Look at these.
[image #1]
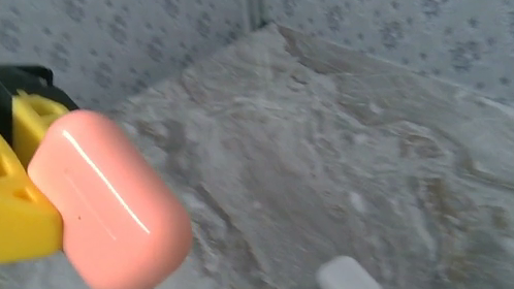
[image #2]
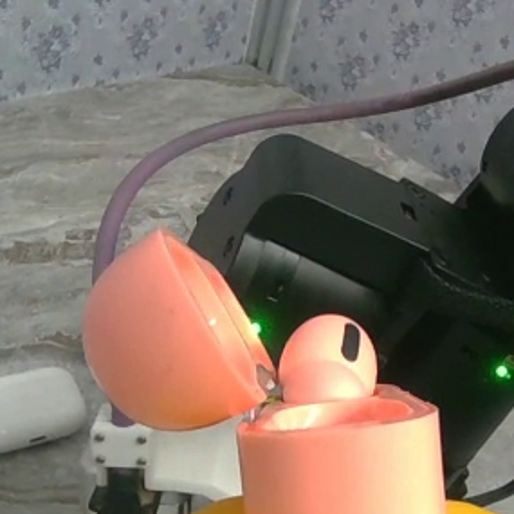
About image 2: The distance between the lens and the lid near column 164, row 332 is 6.7 centimetres.
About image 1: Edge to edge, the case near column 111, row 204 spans 3.6 centimetres.
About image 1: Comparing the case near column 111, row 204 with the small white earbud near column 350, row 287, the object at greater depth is the small white earbud.
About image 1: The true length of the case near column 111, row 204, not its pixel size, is 5.7 centimetres.
